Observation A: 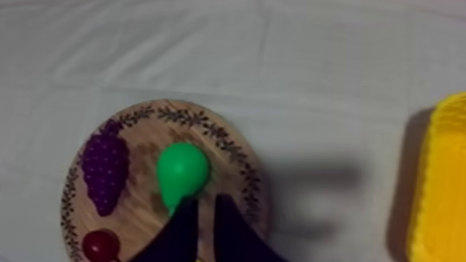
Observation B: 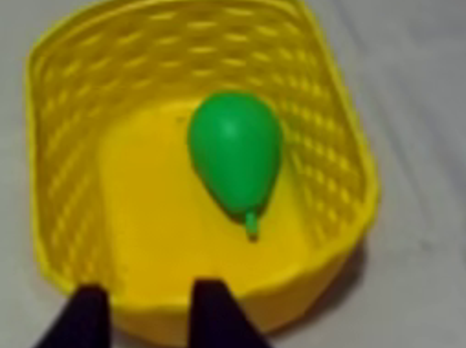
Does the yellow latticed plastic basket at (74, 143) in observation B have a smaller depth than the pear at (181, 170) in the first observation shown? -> No
